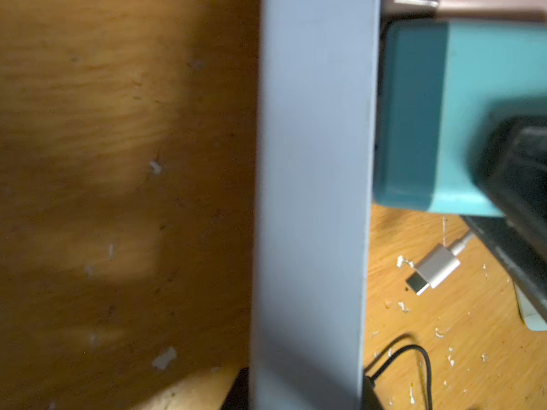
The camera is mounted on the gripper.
left/right + up/down from the gripper axis to the teal charger block at (467, 75)
I need it in inches.
Answer:
Right: 1.4 inches and up: 3.2 inches
How much further along its pointing direction must the tool tip go to reach the level of the teal charger block at (467, 75)? I need it in inches.
Answer:
Approximately 0.3 inches
